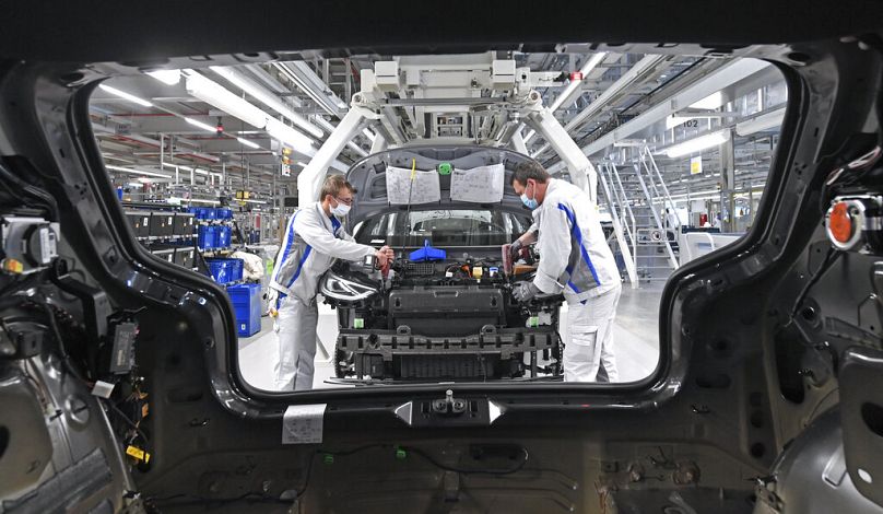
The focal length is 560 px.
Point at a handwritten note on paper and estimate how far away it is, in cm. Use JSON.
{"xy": [478, 184], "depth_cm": 448.4}
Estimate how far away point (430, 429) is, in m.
2.404
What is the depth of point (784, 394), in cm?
223.9
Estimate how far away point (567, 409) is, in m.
2.408
